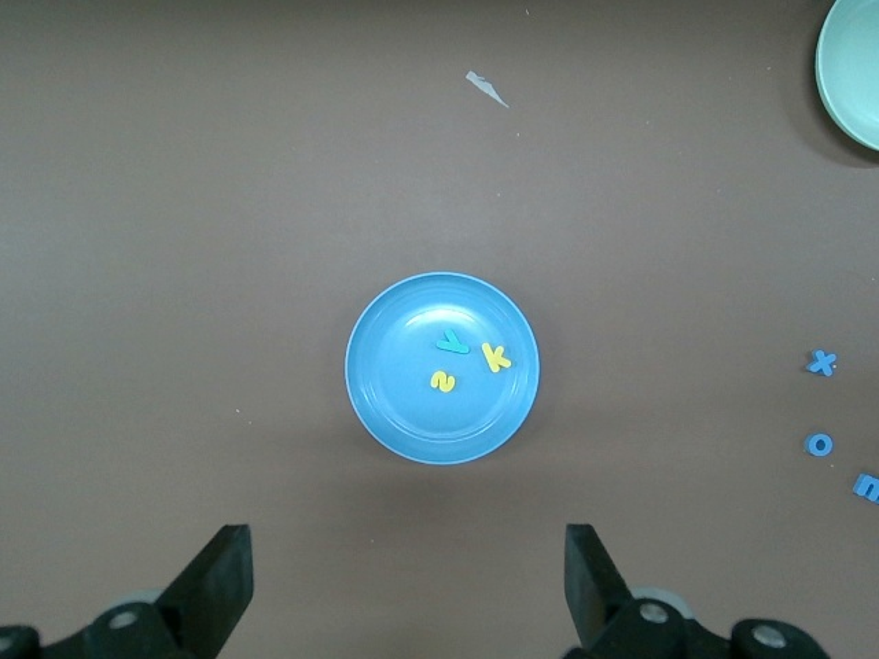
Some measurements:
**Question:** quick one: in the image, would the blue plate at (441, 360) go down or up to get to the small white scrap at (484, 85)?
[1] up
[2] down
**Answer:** [1] up

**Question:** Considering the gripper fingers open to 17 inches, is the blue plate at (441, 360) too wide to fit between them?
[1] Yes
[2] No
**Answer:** [2] No

